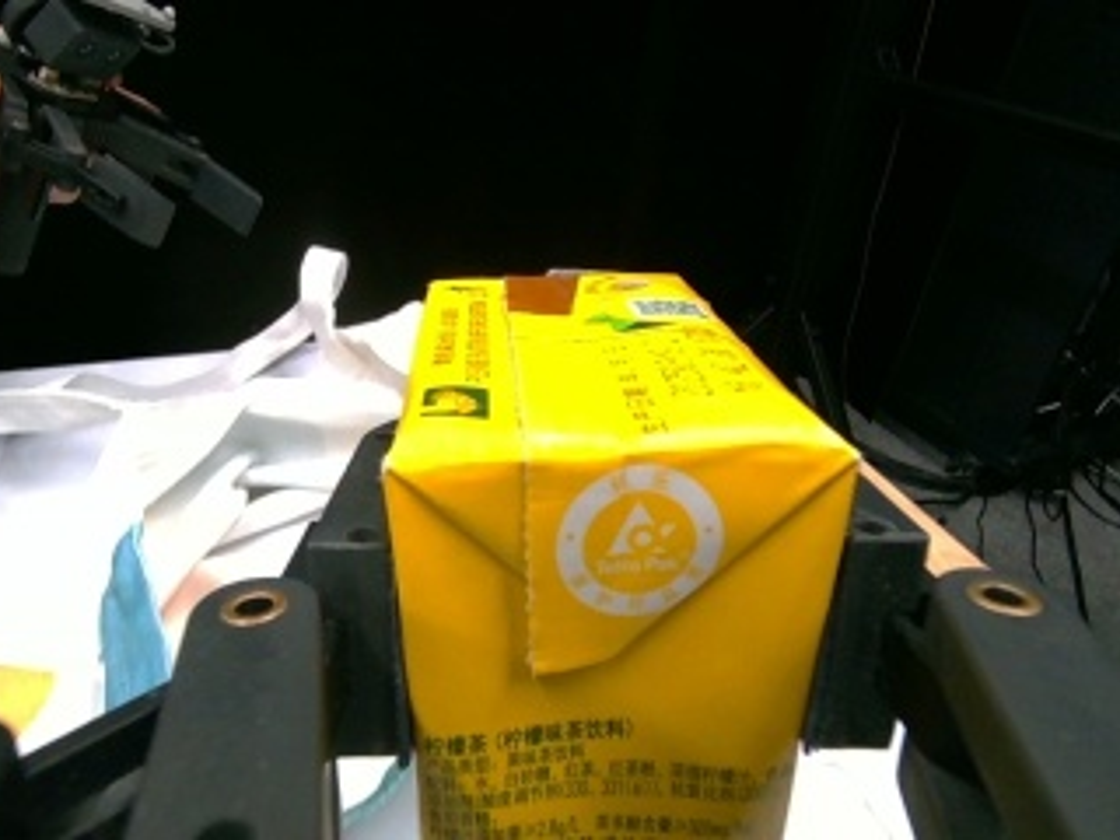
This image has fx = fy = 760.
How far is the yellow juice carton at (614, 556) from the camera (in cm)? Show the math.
Actual size ≈ 4.1 cm
Edges: (397, 556), (838, 556)
Size in pixels = 838 − 397 = 441 px
Distance = focal length × actual size / size in pixels = 760 × 4.1 / 441 = 7.1 cm
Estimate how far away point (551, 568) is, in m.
0.067
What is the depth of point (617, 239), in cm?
145.7
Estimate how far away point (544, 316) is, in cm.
9.7
